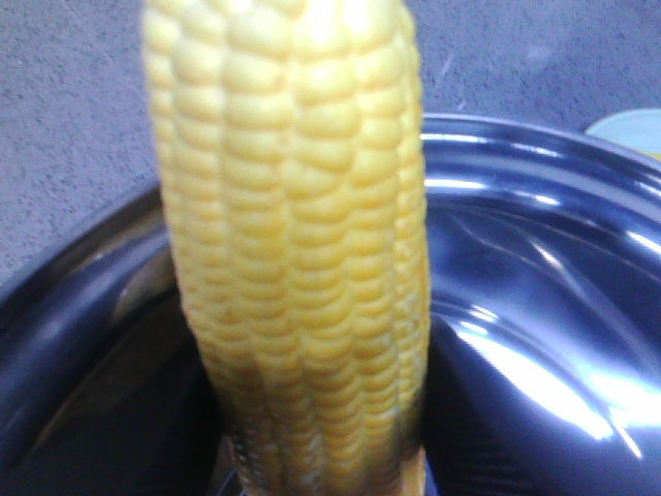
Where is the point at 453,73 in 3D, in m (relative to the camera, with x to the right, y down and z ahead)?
(0.090, -0.101, 0.340)

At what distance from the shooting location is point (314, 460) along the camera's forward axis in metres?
0.096

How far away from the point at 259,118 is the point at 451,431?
64 mm

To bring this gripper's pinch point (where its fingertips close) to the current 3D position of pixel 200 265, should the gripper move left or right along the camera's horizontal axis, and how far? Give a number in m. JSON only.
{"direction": "left", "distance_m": 0.019}

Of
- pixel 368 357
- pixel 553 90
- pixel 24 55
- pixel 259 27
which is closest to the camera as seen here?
pixel 259 27

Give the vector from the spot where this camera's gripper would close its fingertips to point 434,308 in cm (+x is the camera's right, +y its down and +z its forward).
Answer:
(4.1, -0.1, 6.1)

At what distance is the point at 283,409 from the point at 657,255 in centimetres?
11.1

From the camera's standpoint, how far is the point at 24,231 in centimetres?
25.5

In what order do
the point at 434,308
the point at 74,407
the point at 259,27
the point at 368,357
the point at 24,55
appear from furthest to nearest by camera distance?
the point at 24,55 → the point at 434,308 → the point at 74,407 → the point at 368,357 → the point at 259,27

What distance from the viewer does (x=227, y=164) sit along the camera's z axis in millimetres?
70

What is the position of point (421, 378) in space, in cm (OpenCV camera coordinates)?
(1.9, 2.9, 9.6)

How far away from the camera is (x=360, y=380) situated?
88 mm

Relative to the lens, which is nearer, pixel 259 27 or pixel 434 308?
pixel 259 27

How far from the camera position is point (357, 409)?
0.091 m

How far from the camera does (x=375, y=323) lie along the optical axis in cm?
8.3

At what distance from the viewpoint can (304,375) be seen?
0.086m

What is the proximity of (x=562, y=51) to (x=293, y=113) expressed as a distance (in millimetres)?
366

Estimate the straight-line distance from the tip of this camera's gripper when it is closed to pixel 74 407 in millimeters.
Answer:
61

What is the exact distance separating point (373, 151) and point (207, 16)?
0.028m

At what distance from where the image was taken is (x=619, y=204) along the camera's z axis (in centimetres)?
13.8

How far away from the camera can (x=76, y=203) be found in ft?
0.915

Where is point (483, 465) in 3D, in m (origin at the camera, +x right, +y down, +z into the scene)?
(0.025, 0.036, 0.077)

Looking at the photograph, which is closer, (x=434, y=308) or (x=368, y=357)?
(x=368, y=357)

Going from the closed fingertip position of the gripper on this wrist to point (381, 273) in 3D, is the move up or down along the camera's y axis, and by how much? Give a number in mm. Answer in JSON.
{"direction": "up", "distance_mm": 23}

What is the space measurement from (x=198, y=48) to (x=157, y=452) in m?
0.053

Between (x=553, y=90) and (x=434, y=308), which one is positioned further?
(x=553, y=90)

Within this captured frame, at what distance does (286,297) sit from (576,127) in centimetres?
31.0
